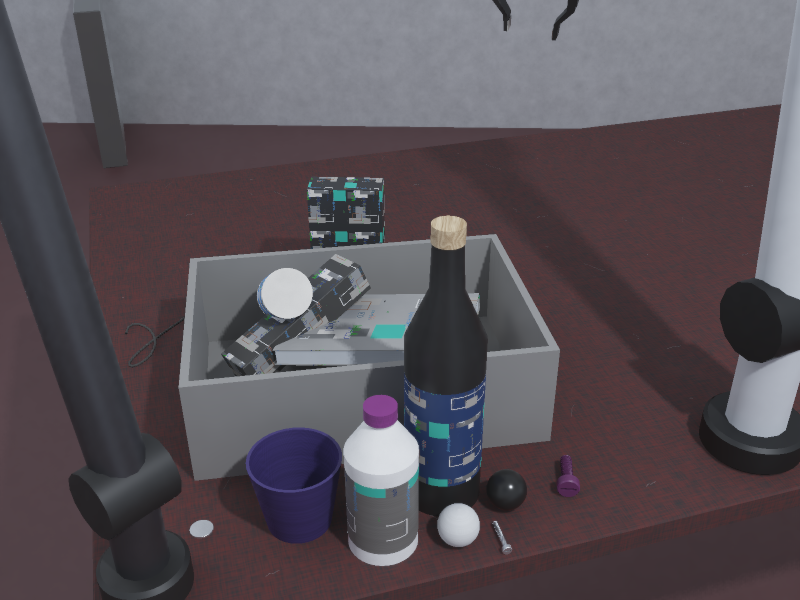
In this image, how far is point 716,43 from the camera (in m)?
3.915

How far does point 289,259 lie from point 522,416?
34.7 cm

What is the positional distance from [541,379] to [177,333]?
0.494 m

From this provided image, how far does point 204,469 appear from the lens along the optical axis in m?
0.902

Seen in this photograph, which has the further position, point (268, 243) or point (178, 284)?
point (268, 243)

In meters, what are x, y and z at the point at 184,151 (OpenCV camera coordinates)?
(-0.964, -0.664, 3.937)

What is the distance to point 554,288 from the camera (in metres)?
1.232

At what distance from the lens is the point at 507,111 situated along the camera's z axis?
4.124m

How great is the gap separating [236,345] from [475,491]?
0.310 m

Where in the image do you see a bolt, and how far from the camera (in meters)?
[567, 479], 0.873 meters

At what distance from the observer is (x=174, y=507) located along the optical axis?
87.5 cm

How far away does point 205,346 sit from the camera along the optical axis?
106.6 cm

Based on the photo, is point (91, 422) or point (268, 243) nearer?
point (91, 422)

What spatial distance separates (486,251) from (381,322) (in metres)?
0.199

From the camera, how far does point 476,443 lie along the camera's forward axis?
2.731 ft

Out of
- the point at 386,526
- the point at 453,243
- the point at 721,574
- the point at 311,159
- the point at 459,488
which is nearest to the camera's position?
the point at 453,243

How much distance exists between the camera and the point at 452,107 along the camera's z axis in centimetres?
412.7

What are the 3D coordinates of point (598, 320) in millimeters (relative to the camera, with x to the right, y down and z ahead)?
(262, 27, 1162)
